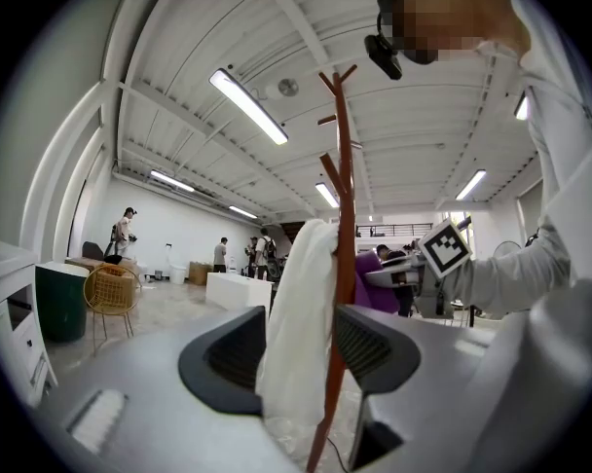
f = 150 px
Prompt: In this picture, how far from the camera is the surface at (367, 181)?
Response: roughly 9 feet

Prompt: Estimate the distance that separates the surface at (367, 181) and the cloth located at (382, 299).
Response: roughly 10 feet

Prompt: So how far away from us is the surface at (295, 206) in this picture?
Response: roughly 15 feet

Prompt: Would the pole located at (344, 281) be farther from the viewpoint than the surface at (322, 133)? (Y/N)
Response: N

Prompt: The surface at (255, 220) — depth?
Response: roughly 17 feet

